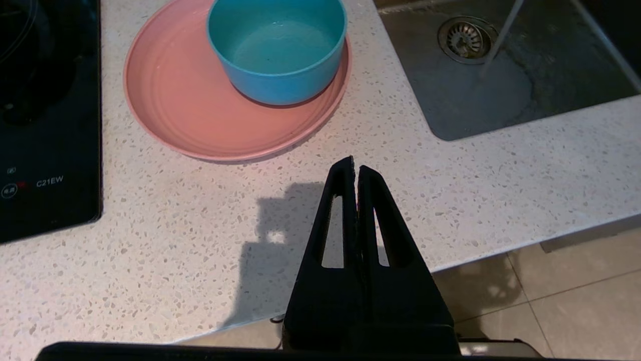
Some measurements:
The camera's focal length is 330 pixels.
please estimate depth for the surface at (515,220)
Use metres. Answer in a sentence.
I'd estimate 0.259m.
dist the surface at (515,220) to the surface at (193,273)? Use metres. Tell me briefly.
Roughly 0.254m.
So how far away from us is the surface at (197,63) in this picture? Use metres. Tell me briefly.
About 0.310m from the camera.
i need the depth for the surface at (209,151)
Use metres. Tell me briefly.
Somewhere near 0.274m.
